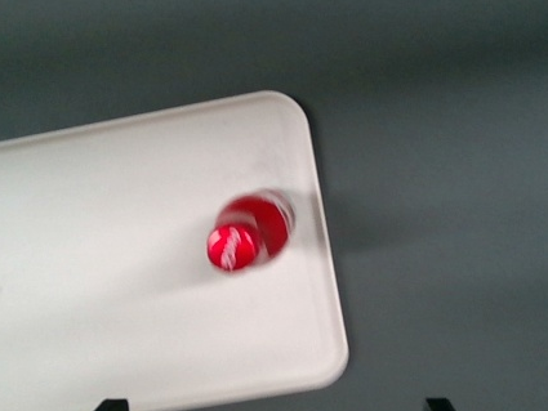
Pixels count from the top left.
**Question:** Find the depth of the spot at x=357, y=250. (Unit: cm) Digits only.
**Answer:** 43.8

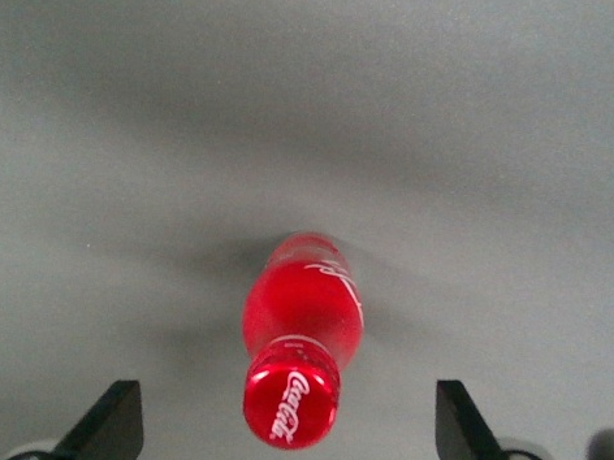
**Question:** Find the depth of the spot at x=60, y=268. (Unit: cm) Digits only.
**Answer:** 31.4

